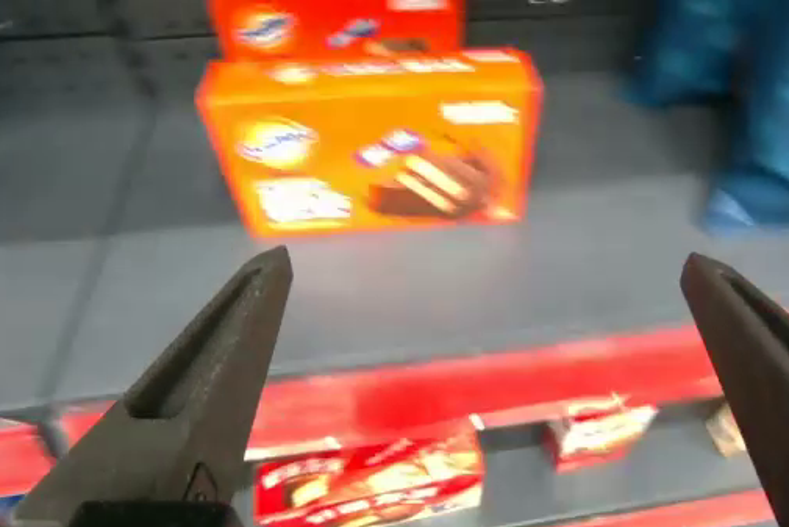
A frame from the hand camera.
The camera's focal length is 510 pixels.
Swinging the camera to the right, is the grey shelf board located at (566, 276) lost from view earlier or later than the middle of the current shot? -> Later.
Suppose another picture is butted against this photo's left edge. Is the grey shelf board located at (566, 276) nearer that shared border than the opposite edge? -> No.
